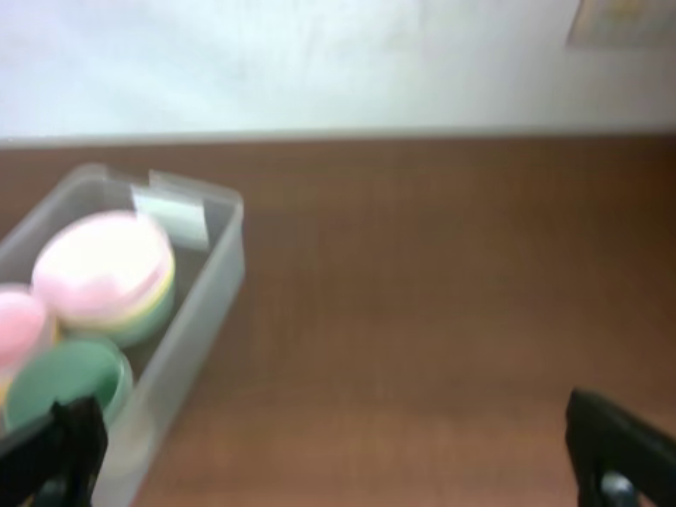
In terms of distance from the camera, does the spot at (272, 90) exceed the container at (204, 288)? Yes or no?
Yes.
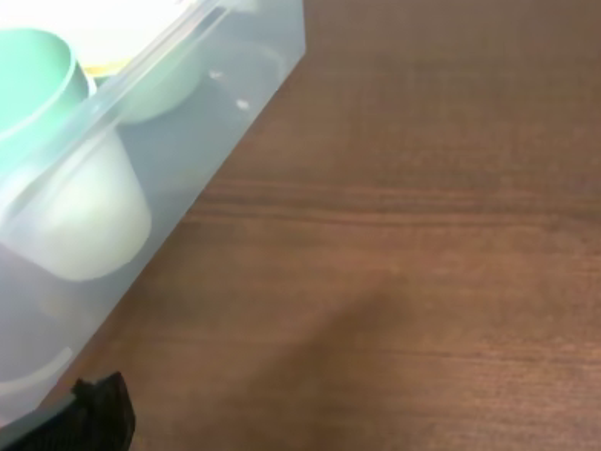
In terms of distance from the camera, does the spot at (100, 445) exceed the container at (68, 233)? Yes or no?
No.
